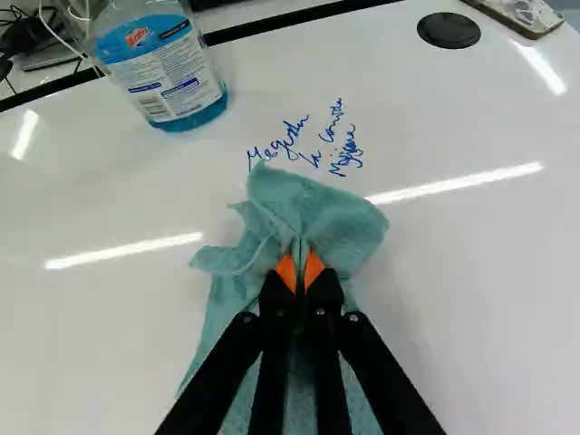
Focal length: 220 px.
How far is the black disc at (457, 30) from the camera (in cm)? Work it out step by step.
Physical size ≈ 9.2 cm
Opposite edges: (417, 30), (480, 30)
Size in pixels = 480 - 417 = 63 px
Distance = focal length * physical size / size in pixels = 220 * 9.2 / 63 = 32.1 cm
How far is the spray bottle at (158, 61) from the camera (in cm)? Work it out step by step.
Physical size ≈ 10.1 cm
Opposite edges: (122, 88), (198, 32)
Size in pixels = sqrt((198 - 122)^2 + (88 - 32)^2) = 94 px
Distance = focal length * physical size / size in pixels = 220 * 10.1 / 94 = 23.6 cm
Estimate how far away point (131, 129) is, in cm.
30.4
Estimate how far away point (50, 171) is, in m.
0.29
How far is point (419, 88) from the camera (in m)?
0.28
